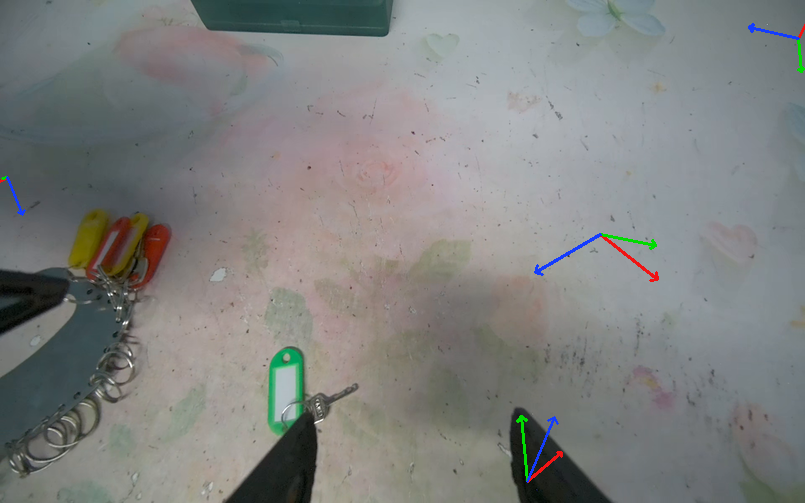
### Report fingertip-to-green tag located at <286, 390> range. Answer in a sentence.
Right now, the green tag located at <286, 390> is 4.9 in from the gripper tips.

